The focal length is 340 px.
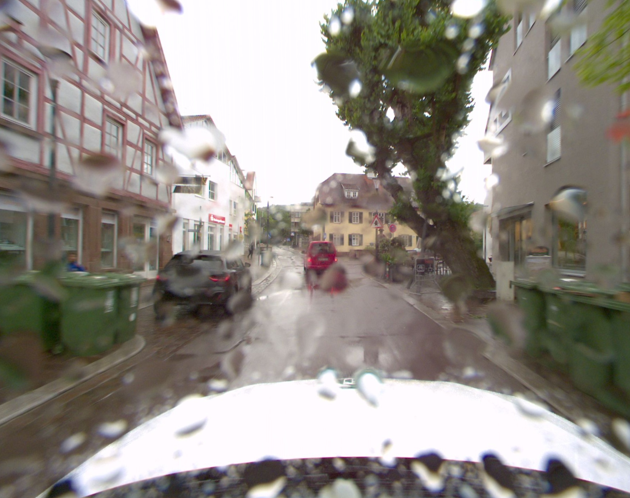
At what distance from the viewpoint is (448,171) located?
9327mm

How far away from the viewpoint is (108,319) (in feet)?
17.7

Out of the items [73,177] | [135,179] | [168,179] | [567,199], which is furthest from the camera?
[168,179]

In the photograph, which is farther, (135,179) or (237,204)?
(237,204)

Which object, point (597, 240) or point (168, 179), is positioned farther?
point (168, 179)

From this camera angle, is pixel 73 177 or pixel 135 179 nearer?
pixel 73 177

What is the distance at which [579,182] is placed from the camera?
9384 millimetres

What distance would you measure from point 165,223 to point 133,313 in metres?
9.08

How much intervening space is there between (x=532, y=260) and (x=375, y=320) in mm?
4648

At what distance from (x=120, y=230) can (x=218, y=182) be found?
2007cm

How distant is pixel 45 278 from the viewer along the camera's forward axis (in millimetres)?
5192

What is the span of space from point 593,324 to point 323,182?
160 ft

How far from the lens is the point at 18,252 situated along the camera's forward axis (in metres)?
8.57

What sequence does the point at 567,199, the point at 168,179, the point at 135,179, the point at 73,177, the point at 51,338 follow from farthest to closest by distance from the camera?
the point at 168,179 > the point at 135,179 > the point at 567,199 > the point at 73,177 > the point at 51,338

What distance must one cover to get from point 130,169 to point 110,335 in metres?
8.13

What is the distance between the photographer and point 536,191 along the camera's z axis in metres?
12.3

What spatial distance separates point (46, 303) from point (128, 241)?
694 cm

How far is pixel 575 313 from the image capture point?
129 inches

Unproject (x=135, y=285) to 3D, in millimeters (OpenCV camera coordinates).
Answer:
(-2885, 593, 5910)

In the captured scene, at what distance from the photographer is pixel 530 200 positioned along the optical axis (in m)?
12.8

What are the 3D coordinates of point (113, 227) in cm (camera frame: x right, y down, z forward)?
(-615, -67, 1130)

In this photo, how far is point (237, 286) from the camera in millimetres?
7932

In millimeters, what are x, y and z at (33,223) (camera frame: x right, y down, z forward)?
(-6373, -589, 8527)
